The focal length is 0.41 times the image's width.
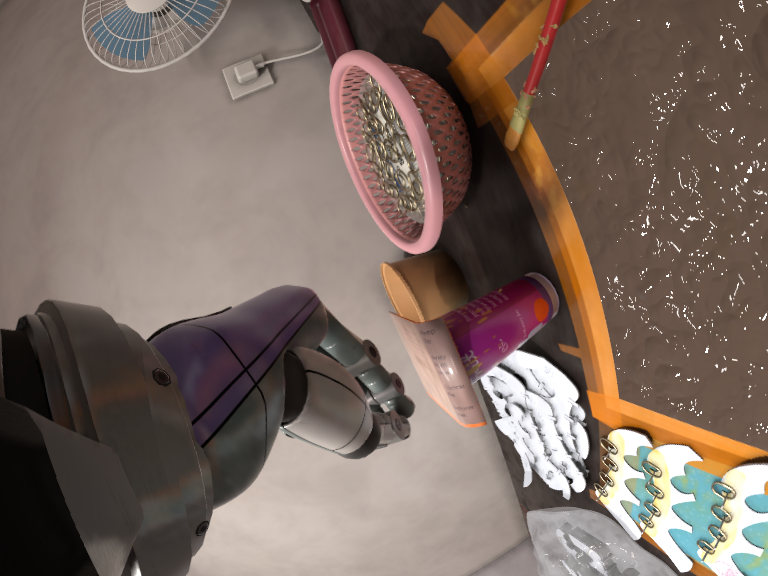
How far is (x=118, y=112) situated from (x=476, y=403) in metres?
0.772

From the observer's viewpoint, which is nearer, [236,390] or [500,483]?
[236,390]

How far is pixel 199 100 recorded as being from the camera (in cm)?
44.2

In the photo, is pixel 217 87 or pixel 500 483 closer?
pixel 217 87

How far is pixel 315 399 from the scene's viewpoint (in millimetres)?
85

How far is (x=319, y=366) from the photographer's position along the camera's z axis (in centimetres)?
9.0

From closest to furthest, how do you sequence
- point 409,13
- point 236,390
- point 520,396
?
point 236,390 < point 409,13 < point 520,396

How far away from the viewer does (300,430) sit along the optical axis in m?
0.086

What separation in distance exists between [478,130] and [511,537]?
111.1 cm

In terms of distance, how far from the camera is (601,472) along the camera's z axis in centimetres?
27.9

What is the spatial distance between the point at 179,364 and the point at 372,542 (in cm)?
82.3

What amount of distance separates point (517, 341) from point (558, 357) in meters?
0.099

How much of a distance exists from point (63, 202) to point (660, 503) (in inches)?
41.68

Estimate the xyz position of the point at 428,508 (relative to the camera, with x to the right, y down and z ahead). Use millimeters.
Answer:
(109, 539, 624)

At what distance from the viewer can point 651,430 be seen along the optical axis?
192mm

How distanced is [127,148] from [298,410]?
2.121 ft

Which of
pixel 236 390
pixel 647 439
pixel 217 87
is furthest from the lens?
pixel 217 87

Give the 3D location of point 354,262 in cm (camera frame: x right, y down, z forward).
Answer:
(-5.1, -4.4, 54.0)

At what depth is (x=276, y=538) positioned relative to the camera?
53.5 cm

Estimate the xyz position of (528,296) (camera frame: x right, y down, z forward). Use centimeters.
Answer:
(13.2, 0.8, 26.3)

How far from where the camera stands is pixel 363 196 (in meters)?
0.420

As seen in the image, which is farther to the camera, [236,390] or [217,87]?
[217,87]

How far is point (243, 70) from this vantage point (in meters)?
0.428
